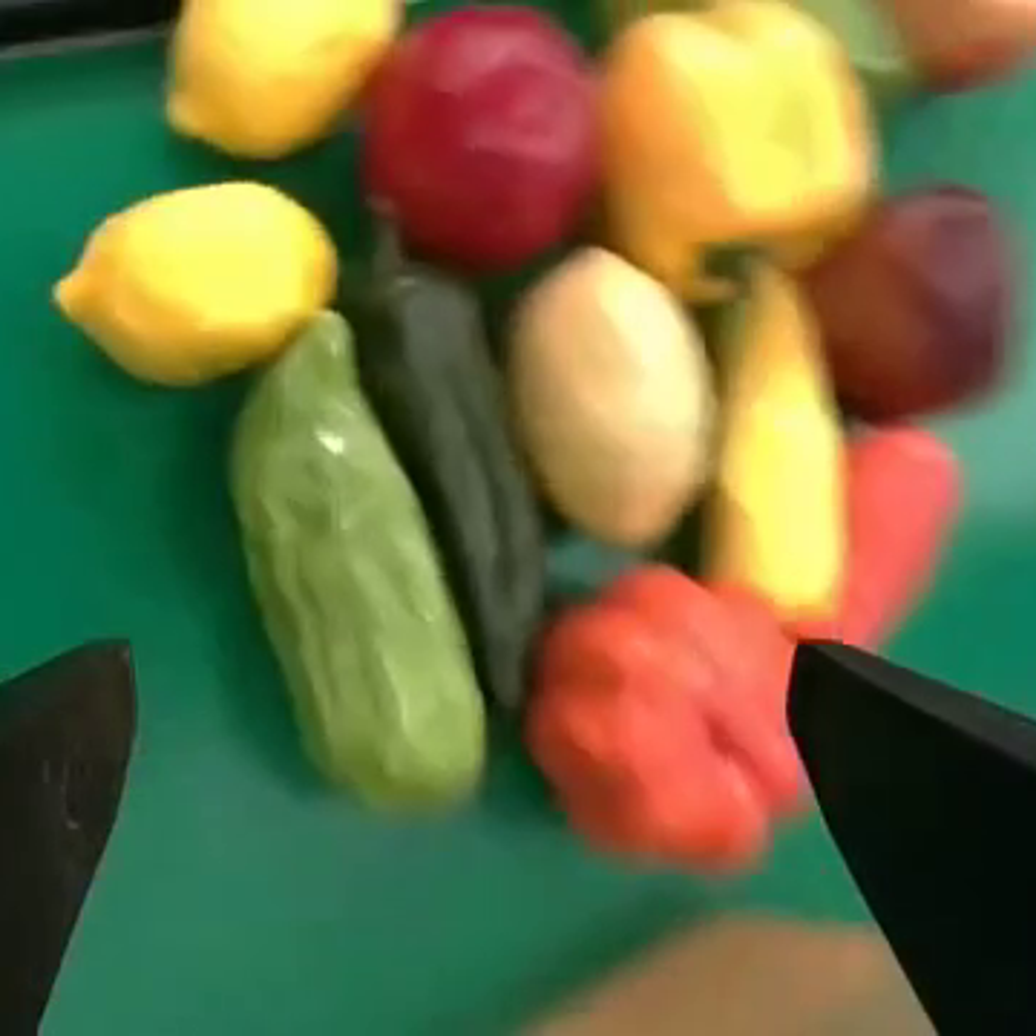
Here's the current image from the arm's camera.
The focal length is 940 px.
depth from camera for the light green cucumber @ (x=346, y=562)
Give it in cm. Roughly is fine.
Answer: 23 centimetres
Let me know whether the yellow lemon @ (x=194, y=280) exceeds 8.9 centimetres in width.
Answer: no
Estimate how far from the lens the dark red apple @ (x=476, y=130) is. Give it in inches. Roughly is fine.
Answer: 9 inches
